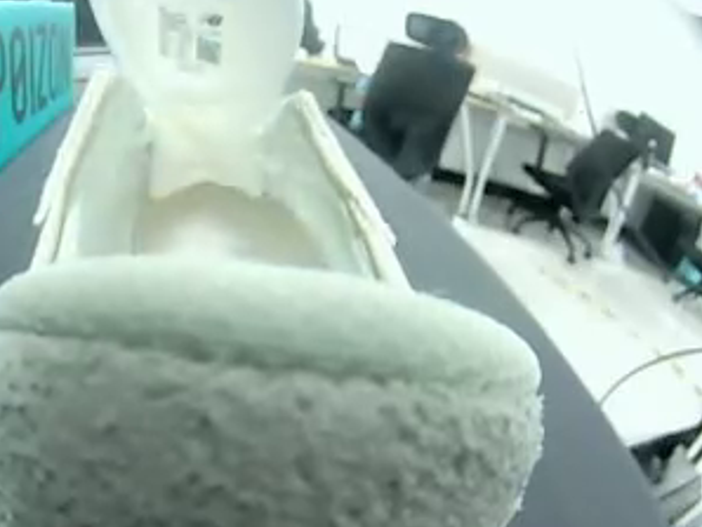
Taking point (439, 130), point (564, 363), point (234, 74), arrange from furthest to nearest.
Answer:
point (439, 130)
point (564, 363)
point (234, 74)

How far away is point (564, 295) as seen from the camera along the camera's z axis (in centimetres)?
251.9

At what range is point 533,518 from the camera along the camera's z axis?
0.542 feet

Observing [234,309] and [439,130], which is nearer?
[234,309]

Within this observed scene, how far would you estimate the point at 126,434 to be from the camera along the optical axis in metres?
0.042

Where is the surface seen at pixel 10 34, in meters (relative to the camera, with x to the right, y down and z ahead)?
(-0.277, -0.234, 0.343)

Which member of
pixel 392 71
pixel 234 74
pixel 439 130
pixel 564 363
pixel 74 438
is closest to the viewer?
pixel 74 438

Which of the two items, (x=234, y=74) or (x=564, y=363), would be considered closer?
(x=234, y=74)

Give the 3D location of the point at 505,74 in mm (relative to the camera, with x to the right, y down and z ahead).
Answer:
(1189, -1416, 3369)

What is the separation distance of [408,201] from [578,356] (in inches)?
72.19

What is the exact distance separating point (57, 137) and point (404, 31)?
2.069m

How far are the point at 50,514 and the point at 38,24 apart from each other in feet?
1.818

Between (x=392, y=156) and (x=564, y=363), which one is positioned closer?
(x=564, y=363)

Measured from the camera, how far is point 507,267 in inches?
101.24

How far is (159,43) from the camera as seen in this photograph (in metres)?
0.137

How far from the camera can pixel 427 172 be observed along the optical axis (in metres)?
2.404

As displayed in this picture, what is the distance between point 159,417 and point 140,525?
12 mm

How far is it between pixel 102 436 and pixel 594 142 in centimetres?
317.6

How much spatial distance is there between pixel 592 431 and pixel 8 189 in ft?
1.378

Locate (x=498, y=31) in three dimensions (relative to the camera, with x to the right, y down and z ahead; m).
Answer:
(1.144, -1.694, 3.222)

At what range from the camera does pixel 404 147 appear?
2279 millimetres

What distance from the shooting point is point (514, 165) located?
3.487m

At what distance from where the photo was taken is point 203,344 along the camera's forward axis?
4.6 cm
